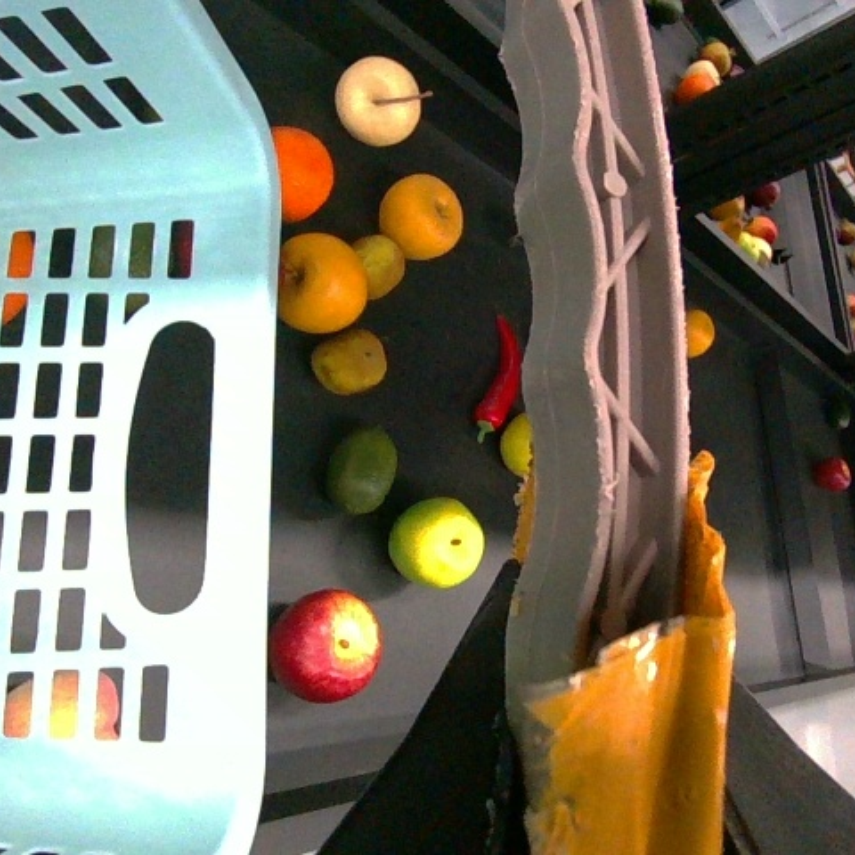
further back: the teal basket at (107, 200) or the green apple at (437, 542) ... The green apple.
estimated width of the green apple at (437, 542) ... 8 centimetres.
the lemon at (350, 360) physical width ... 6 centimetres.
